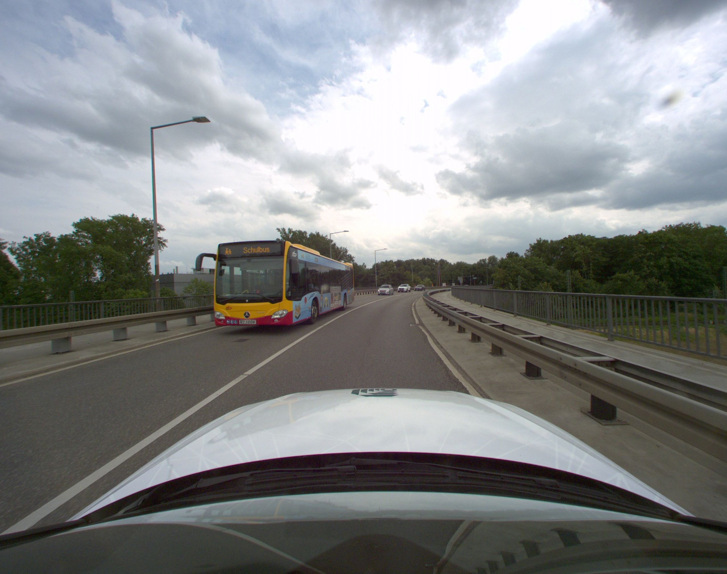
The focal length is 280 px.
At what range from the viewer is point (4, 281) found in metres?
81.4

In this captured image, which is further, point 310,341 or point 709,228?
point 709,228

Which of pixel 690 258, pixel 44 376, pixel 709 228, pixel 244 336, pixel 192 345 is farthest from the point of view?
pixel 709 228

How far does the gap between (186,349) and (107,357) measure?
4.52 ft

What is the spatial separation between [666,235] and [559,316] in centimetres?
9971

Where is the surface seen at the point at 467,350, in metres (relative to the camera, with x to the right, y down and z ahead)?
(2.23, 1.34, 5.91)

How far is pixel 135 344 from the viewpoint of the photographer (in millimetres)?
7105

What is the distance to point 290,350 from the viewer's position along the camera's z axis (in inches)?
253

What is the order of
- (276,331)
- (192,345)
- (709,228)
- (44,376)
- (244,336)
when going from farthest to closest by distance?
(709,228), (276,331), (244,336), (192,345), (44,376)

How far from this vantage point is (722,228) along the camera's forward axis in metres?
72.1

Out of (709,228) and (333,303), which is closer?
(333,303)

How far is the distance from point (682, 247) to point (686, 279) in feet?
28.2

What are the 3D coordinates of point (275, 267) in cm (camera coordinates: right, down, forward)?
(-298, -67, 947)

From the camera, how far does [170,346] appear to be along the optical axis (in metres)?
7.11

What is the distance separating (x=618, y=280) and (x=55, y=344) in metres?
87.6

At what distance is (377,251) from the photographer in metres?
57.7

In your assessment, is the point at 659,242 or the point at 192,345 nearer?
the point at 192,345

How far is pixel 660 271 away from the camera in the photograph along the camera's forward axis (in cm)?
6808

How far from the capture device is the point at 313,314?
11.1 m

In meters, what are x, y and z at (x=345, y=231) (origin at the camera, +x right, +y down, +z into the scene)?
(-2.41, -7.30, 37.29)

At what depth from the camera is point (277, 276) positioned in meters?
12.2

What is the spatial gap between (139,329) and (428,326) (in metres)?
9.67

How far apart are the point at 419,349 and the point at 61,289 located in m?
105
